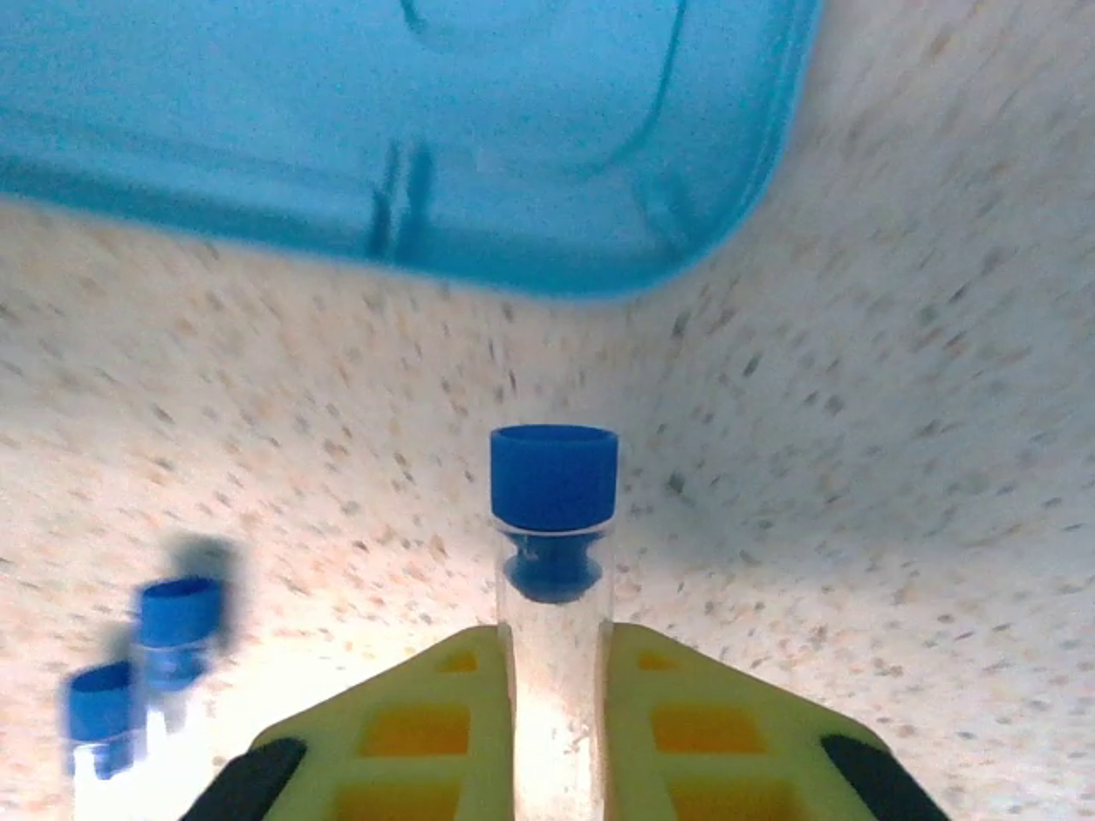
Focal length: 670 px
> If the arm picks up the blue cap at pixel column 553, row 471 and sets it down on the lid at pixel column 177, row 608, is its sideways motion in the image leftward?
yes
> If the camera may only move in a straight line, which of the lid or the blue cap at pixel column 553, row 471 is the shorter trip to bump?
the blue cap
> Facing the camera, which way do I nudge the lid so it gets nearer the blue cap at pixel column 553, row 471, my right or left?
left
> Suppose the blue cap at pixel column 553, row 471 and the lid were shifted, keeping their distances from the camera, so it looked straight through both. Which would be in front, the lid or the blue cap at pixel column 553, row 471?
the blue cap
